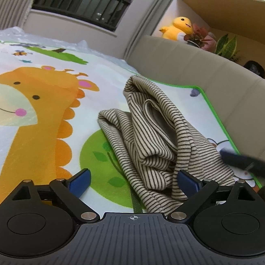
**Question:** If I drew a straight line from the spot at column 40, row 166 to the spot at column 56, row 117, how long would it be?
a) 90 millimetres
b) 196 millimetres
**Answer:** a

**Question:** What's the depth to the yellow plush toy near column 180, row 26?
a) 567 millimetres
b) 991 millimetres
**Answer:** b

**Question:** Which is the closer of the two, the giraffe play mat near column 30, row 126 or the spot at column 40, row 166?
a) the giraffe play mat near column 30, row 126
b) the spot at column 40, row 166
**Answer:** b

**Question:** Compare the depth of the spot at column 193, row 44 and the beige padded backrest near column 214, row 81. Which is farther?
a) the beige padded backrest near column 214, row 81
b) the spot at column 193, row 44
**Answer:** b

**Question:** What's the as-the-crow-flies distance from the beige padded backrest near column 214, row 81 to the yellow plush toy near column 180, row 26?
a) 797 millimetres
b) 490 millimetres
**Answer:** a

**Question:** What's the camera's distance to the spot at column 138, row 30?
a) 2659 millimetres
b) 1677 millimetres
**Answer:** b

